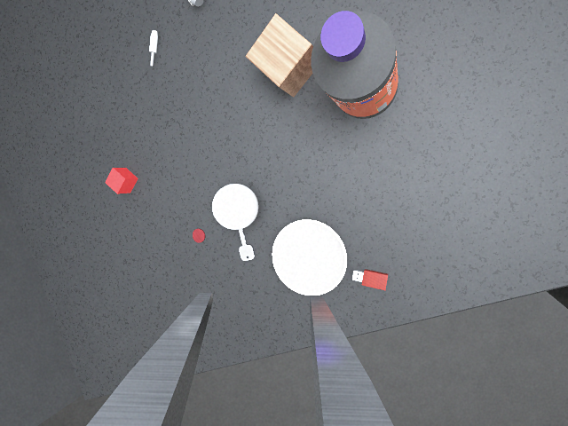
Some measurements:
Measure the ball seen at x=235, y=206 to the bowl seen at x=309, y=257, straight line.

The segment joining the ball seen at x=235, y=206 and the bowl seen at x=309, y=257 has a length of 0.111 meters.

Estimate depth: the coin seen at x=199, y=235.

The z-distance from the camera to the coin seen at x=199, y=235 is 0.473 meters.

Tell me if the bottle seen at x=357, y=63 is farther away than the cube seen at x=282, y=56. True or false?

False

